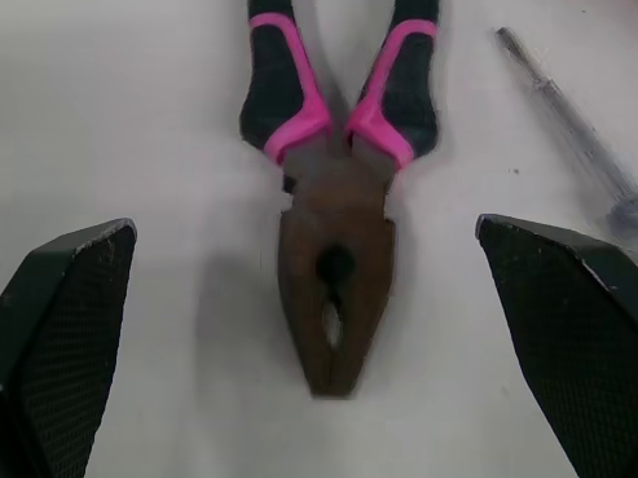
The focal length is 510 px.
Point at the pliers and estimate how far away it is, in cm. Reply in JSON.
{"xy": [337, 231], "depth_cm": 11.4}
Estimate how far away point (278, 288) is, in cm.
12.3
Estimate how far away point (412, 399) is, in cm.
10.8
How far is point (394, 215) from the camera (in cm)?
12.9
